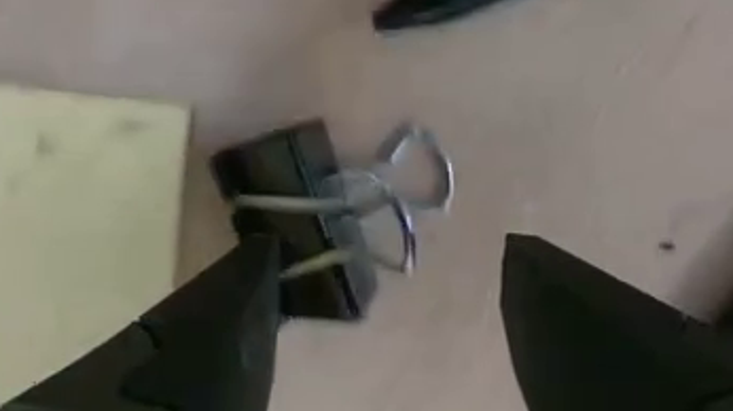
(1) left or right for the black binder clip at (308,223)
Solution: left
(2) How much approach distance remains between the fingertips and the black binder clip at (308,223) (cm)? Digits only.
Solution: 1.3
